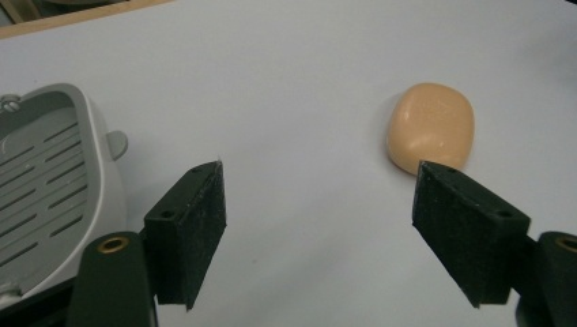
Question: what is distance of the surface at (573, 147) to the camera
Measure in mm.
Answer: 230 mm

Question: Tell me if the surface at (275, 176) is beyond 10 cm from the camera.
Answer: Yes

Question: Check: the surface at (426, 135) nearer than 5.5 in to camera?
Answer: No

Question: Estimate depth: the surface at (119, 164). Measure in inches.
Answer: 8.1 in

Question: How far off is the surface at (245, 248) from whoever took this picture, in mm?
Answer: 173 mm

